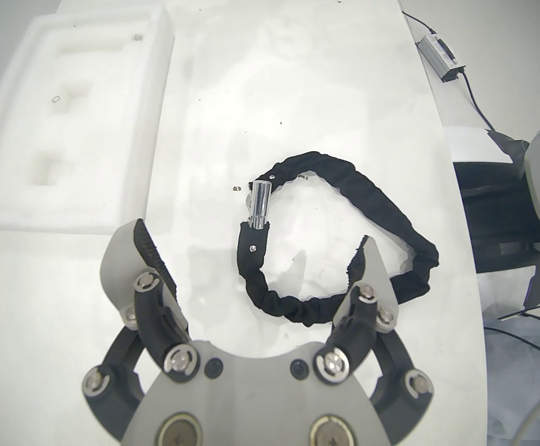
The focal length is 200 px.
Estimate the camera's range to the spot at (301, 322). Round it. 20 cm.
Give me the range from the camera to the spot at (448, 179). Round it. 25 cm.
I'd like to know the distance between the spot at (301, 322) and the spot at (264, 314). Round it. 4 cm.
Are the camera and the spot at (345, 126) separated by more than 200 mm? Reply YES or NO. YES.
